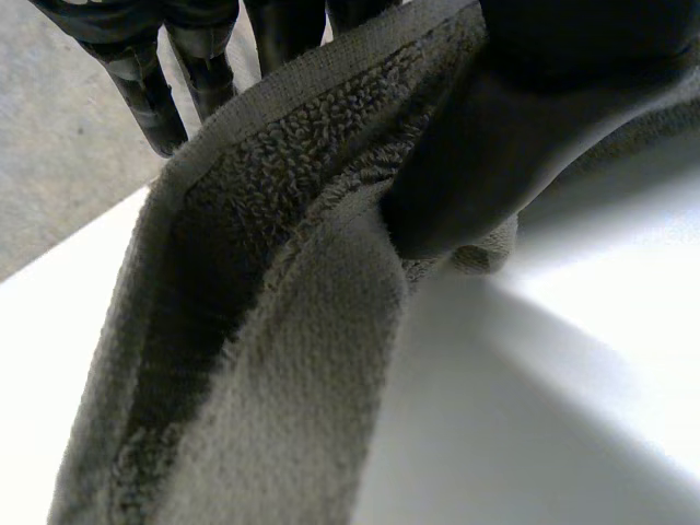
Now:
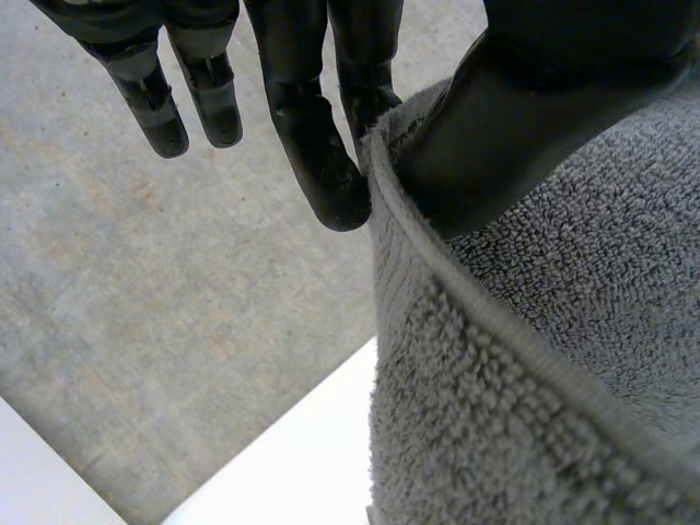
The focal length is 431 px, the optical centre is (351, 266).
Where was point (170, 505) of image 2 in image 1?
out of view
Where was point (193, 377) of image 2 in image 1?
out of view
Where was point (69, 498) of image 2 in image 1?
out of view
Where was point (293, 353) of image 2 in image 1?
[88, 158]
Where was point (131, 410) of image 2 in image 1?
out of view
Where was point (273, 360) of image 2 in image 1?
[60, 163]
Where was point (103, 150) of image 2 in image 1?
out of view
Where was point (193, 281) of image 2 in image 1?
out of view
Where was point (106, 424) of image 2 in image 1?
out of view
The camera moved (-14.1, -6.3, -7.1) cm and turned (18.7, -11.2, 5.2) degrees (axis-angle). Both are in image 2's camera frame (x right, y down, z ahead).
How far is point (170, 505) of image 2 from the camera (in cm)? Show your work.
Same point in image 1: out of view, so can't triangulate
Estimated depth ~ 65.4 cm
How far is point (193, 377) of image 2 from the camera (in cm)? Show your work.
Same point in image 1: out of view, so can't triangulate
Estimated depth ~ 66.3 cm
